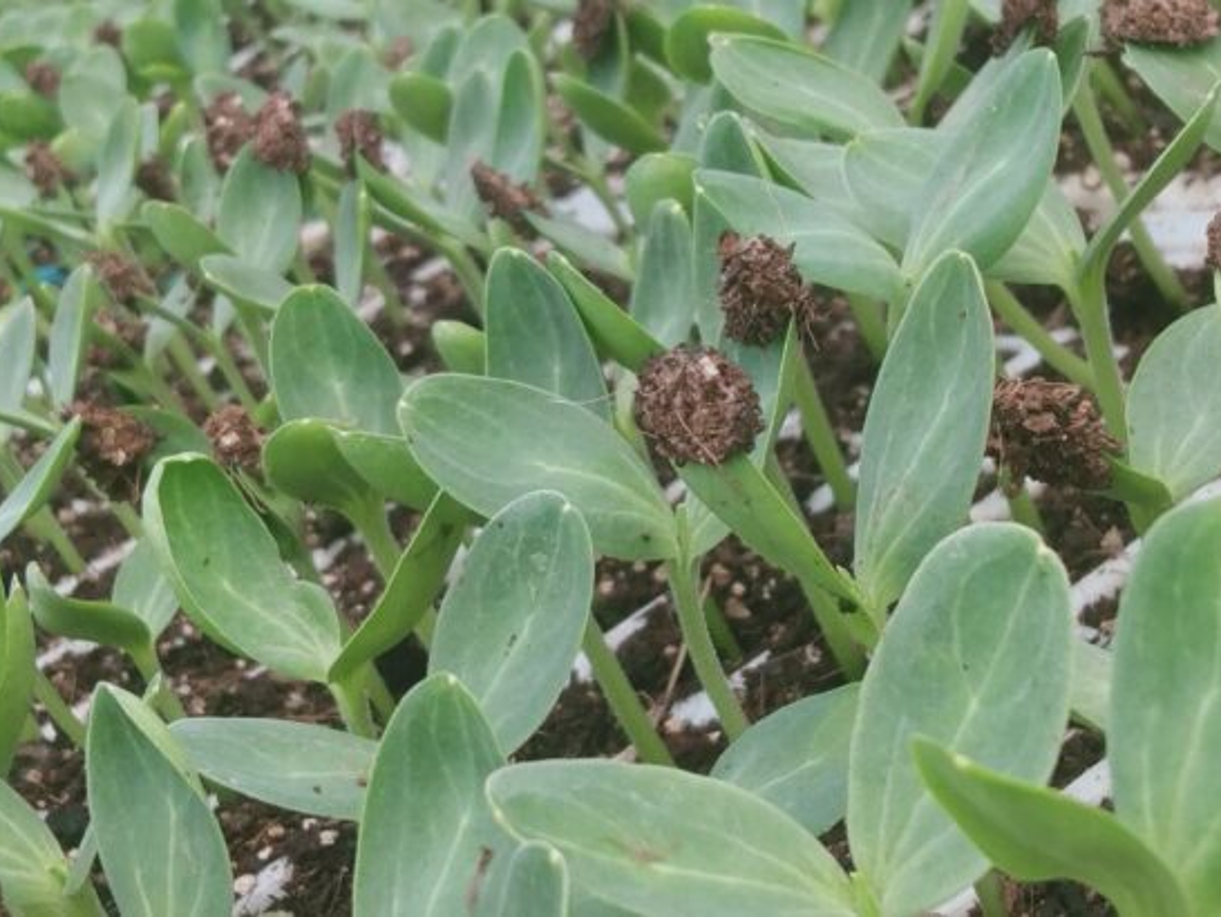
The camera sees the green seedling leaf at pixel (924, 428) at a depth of 28cm.
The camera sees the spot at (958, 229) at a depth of 32cm.
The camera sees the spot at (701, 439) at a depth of 28cm.
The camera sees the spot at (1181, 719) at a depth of 23cm.
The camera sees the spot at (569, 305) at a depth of 32cm.
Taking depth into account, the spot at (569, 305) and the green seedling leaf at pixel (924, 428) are 5cm apart.
